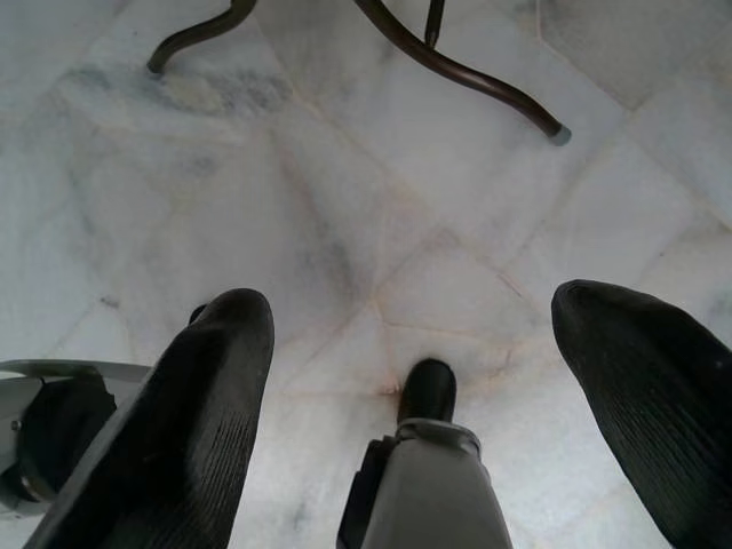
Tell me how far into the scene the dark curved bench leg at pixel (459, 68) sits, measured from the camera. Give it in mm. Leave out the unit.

550

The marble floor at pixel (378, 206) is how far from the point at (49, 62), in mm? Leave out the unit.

633

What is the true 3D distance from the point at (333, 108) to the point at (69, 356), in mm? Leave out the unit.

559

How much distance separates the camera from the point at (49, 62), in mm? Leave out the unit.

792

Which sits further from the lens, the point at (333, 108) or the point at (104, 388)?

point at (333, 108)

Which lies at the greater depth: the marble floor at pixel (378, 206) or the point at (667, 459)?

marble floor at pixel (378, 206)

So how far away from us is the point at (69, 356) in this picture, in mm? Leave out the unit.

714

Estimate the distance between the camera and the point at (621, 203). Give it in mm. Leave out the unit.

638

